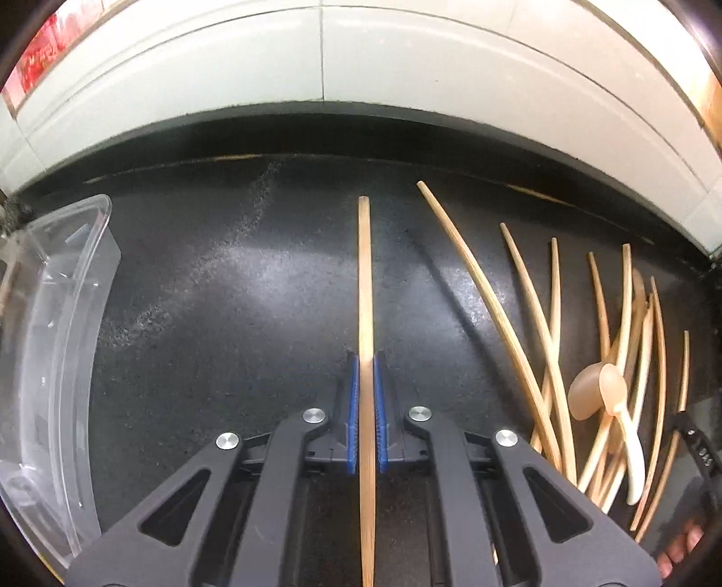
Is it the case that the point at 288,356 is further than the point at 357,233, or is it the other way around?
the point at 357,233

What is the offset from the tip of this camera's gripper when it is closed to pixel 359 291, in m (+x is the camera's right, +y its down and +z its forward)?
(0.000, -0.035, 0.010)

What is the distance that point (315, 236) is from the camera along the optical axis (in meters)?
0.154

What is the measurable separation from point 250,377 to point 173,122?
0.623ft

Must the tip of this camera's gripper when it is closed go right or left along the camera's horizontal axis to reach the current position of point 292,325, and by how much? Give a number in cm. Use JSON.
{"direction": "left", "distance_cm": 3.3}

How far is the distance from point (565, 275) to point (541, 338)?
0.196 feet

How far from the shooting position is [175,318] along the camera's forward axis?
129 mm

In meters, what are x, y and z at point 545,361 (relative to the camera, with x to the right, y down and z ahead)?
(0.103, 0.038, 0.127)

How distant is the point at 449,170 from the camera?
182 mm

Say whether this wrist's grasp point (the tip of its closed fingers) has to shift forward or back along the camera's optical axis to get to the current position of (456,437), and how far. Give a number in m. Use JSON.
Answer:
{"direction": "back", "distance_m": 0.066}

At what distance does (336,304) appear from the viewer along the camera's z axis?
0.453 feet

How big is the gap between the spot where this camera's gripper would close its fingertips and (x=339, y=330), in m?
0.020

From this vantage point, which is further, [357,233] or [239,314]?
[357,233]

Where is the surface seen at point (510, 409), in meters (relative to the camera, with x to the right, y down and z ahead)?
(0.077, 0.060, 0.119)

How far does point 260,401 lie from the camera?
0.116m

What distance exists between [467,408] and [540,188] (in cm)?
17.3

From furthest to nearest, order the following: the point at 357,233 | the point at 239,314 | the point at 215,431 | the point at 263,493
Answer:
the point at 357,233, the point at 239,314, the point at 215,431, the point at 263,493

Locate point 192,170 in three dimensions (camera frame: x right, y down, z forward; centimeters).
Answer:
(-13.4, -9.7, 17.6)

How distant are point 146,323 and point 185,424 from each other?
64 millimetres

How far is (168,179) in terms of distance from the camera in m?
0.173

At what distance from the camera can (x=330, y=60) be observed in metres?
0.115

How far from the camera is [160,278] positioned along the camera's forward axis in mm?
138

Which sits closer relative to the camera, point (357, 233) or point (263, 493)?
point (263, 493)

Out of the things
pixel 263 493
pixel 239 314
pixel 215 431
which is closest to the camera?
pixel 263 493

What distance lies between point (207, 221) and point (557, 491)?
209 millimetres

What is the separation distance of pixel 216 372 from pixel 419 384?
0.099 m

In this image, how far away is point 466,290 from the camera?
0.145 meters
